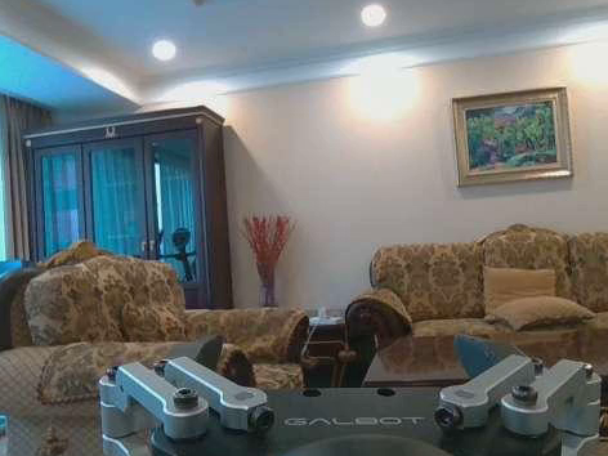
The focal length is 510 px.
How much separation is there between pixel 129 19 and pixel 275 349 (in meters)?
2.362

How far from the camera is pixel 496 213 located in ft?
11.958

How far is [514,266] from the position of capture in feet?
10.898

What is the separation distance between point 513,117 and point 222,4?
2.164 metres

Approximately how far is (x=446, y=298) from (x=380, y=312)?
68.8 centimetres

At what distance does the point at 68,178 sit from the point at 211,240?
1279 millimetres

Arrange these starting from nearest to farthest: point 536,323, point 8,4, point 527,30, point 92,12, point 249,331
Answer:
1. point 249,331
2. point 536,323
3. point 8,4
4. point 92,12
5. point 527,30

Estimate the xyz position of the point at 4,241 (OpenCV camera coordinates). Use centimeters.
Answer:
(-231.6, 10.5, 393.6)

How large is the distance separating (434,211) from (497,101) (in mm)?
923

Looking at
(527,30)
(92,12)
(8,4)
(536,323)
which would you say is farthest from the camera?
(527,30)

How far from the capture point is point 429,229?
374.3 centimetres

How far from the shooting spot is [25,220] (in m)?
4.071

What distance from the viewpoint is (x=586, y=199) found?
3.512m

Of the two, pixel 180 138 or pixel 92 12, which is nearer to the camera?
pixel 92 12

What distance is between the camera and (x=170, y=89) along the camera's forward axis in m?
4.277

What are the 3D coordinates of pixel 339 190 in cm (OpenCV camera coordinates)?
(27.4, -29.1, 390.9)

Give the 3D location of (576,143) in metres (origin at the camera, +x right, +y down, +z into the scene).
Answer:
(1.929, -0.597, 3.544)

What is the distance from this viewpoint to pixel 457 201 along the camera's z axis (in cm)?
370.9

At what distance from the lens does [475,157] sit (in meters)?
3.691

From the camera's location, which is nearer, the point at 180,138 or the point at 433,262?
the point at 433,262

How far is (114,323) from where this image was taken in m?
1.987

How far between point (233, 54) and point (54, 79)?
1313 mm

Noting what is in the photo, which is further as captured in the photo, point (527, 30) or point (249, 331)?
point (527, 30)
